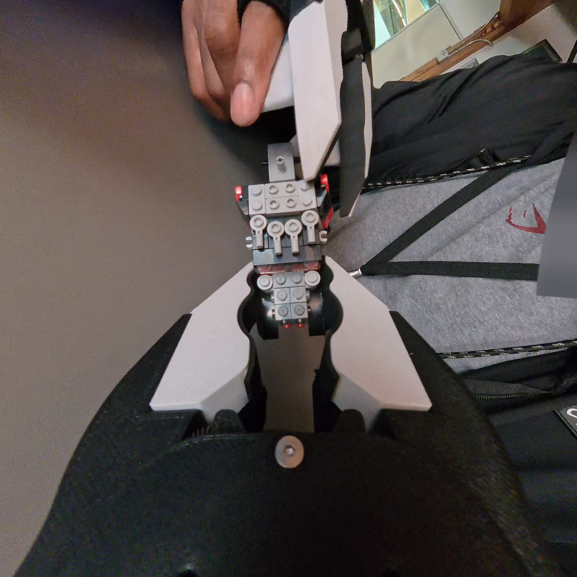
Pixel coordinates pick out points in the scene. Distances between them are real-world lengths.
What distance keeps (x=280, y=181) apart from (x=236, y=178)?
119mm

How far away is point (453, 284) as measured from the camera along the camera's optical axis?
0.806ft

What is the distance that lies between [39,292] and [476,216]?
1.111 feet

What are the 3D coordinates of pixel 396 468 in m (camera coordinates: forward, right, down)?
(0.048, 0.021, 0.036)

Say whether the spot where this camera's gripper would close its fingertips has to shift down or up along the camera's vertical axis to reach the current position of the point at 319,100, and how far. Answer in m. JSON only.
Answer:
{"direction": "up", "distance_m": 0.063}

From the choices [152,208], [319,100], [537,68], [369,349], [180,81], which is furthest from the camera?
[537,68]

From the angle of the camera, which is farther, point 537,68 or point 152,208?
point 537,68

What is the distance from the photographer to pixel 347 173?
0.469 ft

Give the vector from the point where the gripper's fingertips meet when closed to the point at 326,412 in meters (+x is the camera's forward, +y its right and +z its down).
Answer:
(0.072, 0.035, 0.131)

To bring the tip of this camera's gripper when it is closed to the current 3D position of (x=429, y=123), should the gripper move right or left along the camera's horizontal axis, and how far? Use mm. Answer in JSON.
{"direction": "right", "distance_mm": 176}

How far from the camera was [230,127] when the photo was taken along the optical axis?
0.240 meters

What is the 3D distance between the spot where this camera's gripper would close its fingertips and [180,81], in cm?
17.4

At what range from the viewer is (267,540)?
4.0 centimetres

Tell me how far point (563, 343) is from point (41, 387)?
33.4 cm

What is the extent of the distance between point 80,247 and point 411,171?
1.088 feet

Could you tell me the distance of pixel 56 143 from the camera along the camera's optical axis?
0.102m

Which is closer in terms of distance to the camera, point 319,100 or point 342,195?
point 319,100

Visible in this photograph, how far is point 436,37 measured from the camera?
143.61 inches

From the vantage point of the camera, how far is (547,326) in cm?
21.1

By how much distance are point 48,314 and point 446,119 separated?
1.315ft

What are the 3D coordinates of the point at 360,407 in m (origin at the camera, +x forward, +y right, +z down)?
(0.065, 0.019, 0.032)

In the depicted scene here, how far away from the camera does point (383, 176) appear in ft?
1.044

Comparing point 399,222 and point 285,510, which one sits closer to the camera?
point 285,510

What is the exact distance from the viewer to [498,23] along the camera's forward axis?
309.8cm

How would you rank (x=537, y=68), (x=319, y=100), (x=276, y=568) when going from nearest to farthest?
1. (x=276, y=568)
2. (x=319, y=100)
3. (x=537, y=68)

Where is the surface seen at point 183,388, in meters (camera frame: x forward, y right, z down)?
(0.067, -0.029, 0.028)

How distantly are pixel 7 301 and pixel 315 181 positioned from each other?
12.1cm
